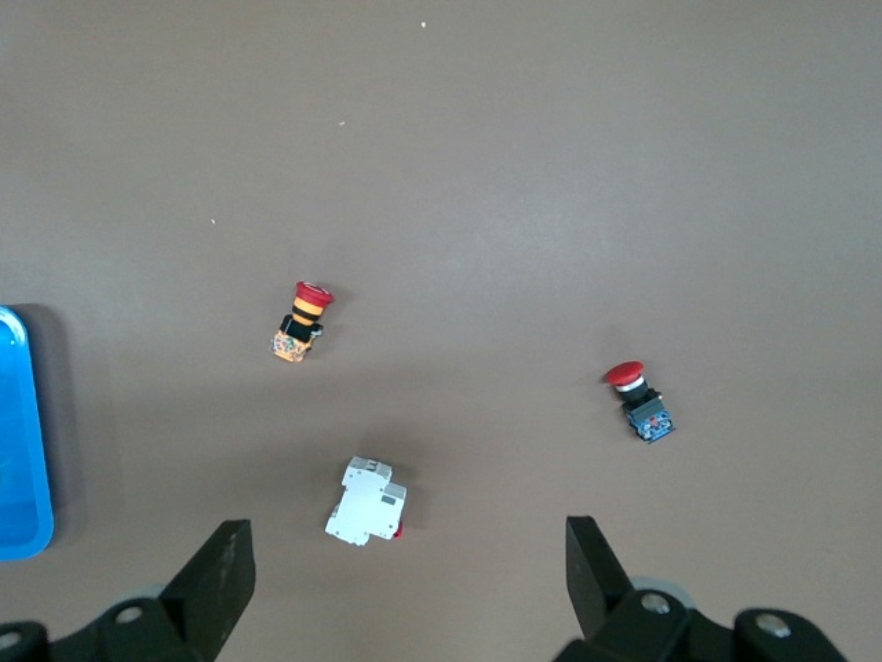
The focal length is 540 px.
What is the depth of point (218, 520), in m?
0.573
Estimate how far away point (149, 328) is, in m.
0.557
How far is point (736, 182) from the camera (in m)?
0.540
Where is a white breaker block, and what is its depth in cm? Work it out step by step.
Pixel: (365, 502)
Edges: (357, 544), (385, 464)
Span in the image = sqrt((385 - 357)^2 + (544 - 464)^2) = 85 px
Actual span: about 8.4 cm
Distance from the camera = focal length * actual span / span in the image = 540 * 8.4 / 85 = 53.4 cm
